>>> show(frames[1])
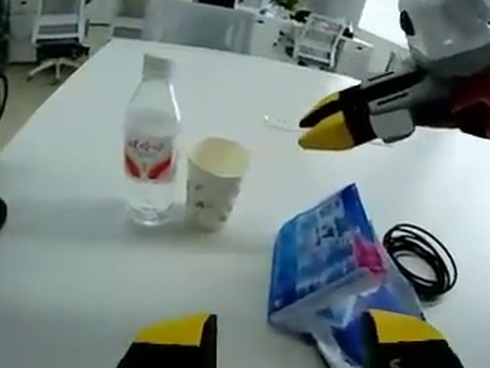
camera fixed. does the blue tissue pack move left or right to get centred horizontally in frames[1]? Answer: left
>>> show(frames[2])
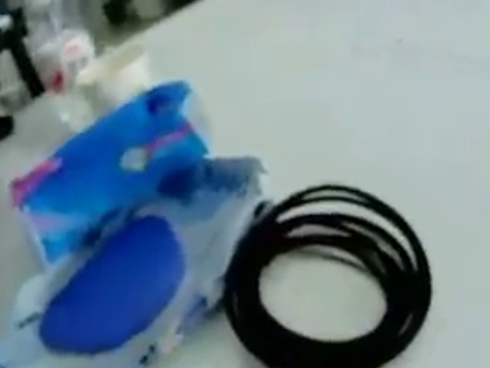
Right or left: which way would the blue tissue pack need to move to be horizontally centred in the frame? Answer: right
